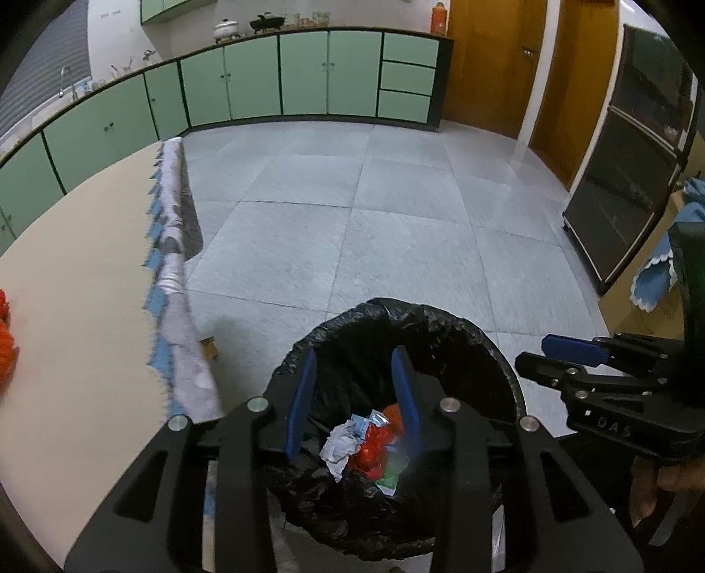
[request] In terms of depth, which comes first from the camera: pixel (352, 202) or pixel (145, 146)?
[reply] pixel (352, 202)
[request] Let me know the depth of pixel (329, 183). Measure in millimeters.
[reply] 1171 millimetres
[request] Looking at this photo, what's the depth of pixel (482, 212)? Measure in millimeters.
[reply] 1102 millimetres
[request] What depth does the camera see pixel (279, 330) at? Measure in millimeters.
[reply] 701 millimetres
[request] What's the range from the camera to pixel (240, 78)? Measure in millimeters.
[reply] 1494 millimetres
